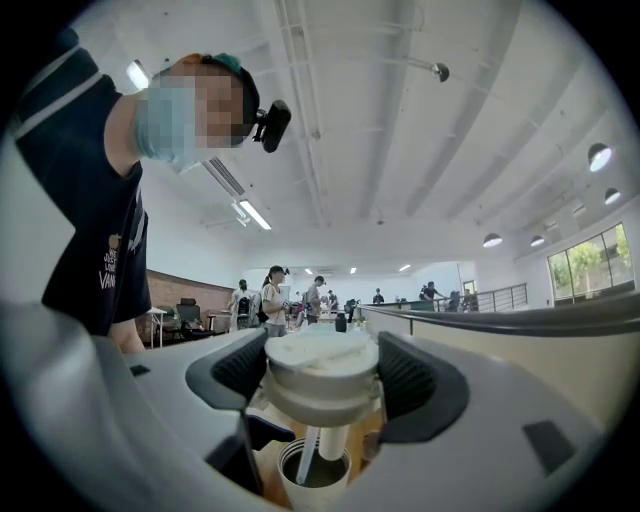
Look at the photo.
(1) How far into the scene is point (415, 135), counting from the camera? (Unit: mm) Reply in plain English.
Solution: The estimated depth of point (415, 135) from the camera is 1903 mm.
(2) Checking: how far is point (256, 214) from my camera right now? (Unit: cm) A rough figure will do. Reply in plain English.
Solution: Along the camera's viewing axis, point (256, 214) is 301 cm out.
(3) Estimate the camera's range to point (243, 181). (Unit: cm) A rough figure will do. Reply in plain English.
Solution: From the lens, point (243, 181) is about 267 cm away.
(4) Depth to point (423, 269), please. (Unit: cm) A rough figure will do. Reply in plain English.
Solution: The camera sees point (423, 269) at a depth of 458 cm.
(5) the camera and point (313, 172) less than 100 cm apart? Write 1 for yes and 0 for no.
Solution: 0
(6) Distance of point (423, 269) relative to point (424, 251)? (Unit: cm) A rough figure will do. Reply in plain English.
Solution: The distance separating point (424, 251) and point (423, 269) is roughly 107 cm.
